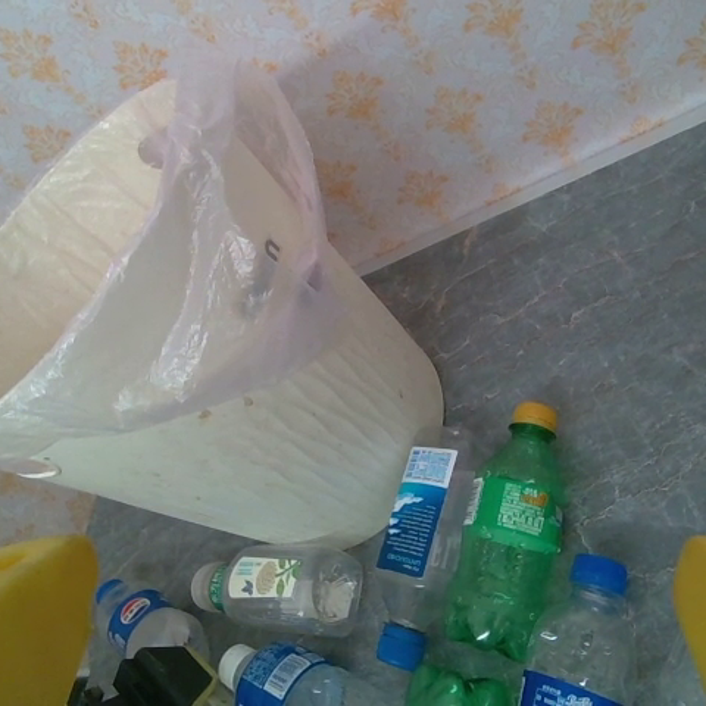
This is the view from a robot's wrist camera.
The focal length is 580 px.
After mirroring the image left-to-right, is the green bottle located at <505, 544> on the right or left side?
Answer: Left.
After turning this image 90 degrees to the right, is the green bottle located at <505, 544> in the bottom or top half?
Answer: Bottom.
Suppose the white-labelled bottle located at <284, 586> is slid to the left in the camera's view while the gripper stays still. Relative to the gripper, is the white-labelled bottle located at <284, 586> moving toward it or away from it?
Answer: Away from it.
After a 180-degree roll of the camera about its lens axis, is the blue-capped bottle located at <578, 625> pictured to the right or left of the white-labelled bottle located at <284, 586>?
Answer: Left.
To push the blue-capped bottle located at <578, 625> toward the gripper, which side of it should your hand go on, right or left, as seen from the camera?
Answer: Right.
